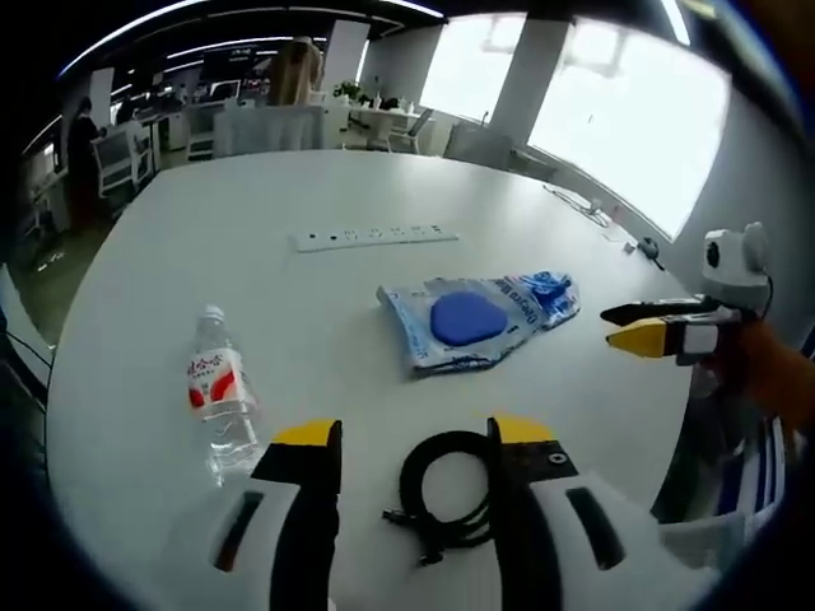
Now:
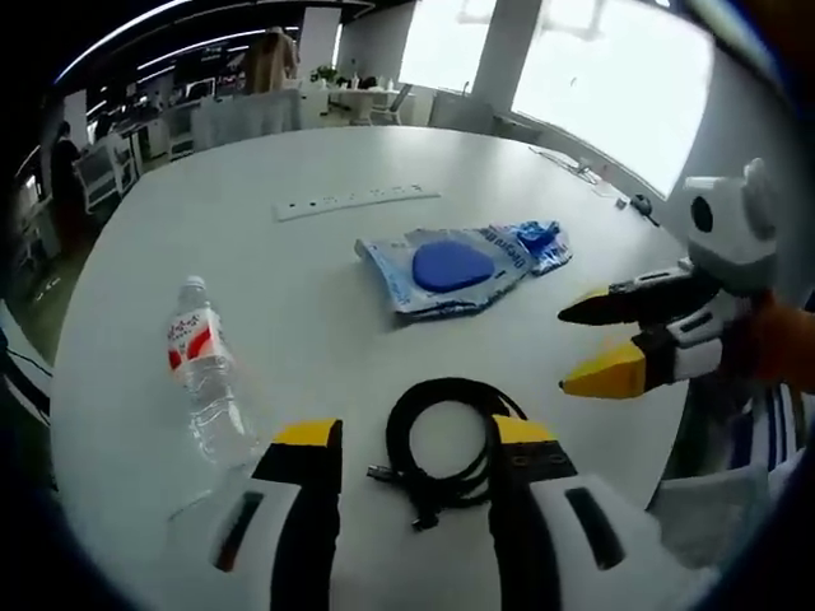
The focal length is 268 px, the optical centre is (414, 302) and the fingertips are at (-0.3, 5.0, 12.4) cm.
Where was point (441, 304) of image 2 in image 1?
[456, 359]
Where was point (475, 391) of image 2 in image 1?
[482, 444]
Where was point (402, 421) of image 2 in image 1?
[415, 470]
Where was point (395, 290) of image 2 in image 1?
[414, 344]
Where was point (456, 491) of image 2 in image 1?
[460, 533]
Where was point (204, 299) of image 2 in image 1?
[224, 336]
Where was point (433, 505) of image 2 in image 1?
[438, 544]
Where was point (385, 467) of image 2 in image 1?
[398, 511]
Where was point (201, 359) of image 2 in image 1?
[225, 402]
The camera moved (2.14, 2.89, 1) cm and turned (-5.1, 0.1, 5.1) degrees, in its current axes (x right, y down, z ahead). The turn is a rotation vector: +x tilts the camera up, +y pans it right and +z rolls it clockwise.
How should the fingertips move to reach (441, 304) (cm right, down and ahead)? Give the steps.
Match in image 1: (456, 359)
Lens distortion: small
Corrected for the turn = (456, 359) rotated by (5.1, -0.1, -5.1) degrees = (459, 331)
Disparity in y = 331 - 304 = 27 px
Pixels from centre = 331 - 302 = 29 px
Depth = (focal length * move down - pixels from centre * move ahead) / disparity = (268 * 2.89 - 29 * 1) / 27 = (774.52 - 29) / 27 = 745.52 / 27 = 27.6 cm
Right of the camera = (x - centre x) * depth / focal length = (441 - 414) * 27.6 / 268 = 2.8 cm
Down from the camera = (y - centre y) * depth / focal length = (304 - 302) * 27.6 / 268 = 0.2 cm
Offset = (right, down, depth) - fingertips = (2.8, 0.2, 27.6) - (-0.3, 5.0, 12.4) = (3.1, -4.8, 15.2) cm
Would closing now pinch that exact spot? no
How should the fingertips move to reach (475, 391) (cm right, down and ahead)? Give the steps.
Match in image 1: (482, 444)
Lens distortion: too large to triangulate
Depth ≈ 21.6 cm
Right of the camera ≈ 5.2 cm
Down from the camera ≈ 7.6 cm
Offset = (right, down, depth) - fingertips = (5.2, 7.6, 21.6) - (-0.3, 5.0, 12.4) = (5.5, 2.6, 9.2) cm
Would closing now pinch that exact spot? no
